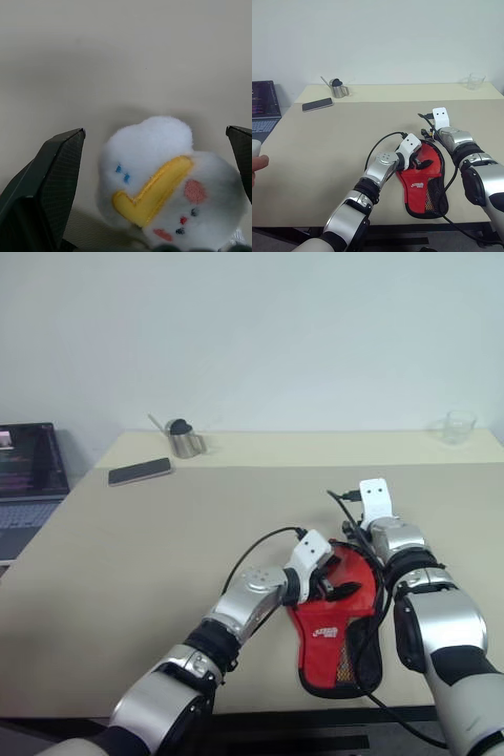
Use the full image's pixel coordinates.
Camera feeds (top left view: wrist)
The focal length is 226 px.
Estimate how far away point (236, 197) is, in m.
0.086
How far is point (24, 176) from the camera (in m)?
0.064
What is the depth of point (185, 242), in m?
0.084
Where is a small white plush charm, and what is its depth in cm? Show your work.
Location: (166, 192)
Edge pixels: (102, 148), (238, 223)
Apparent size = √((238 − 102)² + (223 − 148)²) = 155 px
Physical size ≈ 6.3 cm
Depth = focal length × physical size ÷ apparent size = 226 × 6.3 ÷ 155 = 9.2 cm
